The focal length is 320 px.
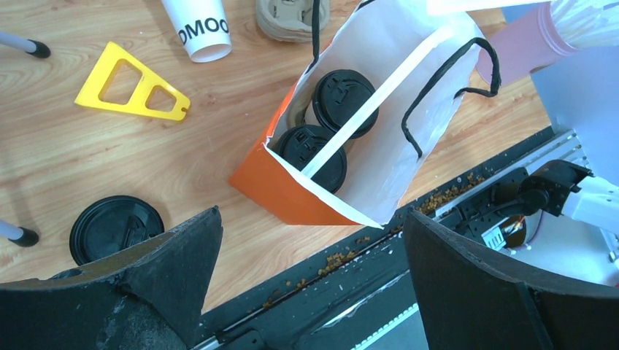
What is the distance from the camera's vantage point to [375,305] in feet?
1.642

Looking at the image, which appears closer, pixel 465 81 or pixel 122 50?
pixel 465 81

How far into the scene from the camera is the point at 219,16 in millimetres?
420

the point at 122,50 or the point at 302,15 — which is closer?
the point at 122,50

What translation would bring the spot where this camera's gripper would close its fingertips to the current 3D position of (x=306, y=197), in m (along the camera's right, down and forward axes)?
(-0.005, -0.003, 0.095)

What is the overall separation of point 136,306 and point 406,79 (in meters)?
0.375

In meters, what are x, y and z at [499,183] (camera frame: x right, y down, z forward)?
(0.363, 0.010, 0.616)

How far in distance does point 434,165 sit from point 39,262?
1.973 ft

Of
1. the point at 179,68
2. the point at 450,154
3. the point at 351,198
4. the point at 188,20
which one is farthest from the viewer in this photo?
the point at 450,154

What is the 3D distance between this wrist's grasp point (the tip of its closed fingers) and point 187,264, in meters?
0.061

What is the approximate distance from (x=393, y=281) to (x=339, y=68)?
1.131 ft

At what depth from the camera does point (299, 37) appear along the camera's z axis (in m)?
0.469

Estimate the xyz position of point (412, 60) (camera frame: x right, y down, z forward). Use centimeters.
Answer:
(9.8, -11.8, 31.5)

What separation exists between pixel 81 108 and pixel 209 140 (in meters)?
0.164

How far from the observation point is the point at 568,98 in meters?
0.724

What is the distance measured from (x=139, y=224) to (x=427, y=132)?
33.3cm

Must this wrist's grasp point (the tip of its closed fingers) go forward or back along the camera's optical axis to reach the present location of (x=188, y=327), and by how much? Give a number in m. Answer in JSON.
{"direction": "back", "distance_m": 0.040}

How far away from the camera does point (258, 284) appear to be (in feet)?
1.473

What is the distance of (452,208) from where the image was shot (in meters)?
0.586

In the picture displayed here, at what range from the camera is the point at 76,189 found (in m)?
0.391

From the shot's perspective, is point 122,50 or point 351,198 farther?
point 122,50

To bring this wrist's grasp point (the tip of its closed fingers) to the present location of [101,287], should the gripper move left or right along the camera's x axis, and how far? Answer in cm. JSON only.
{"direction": "left", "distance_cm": 4.2}

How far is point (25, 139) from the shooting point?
380mm

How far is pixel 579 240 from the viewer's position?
691mm

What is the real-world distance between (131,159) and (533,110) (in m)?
0.801

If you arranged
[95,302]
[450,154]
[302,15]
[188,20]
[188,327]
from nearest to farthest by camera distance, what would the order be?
1. [95,302]
2. [188,327]
3. [188,20]
4. [302,15]
5. [450,154]

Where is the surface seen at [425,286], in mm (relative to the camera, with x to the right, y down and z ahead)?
(42, 41, 119)
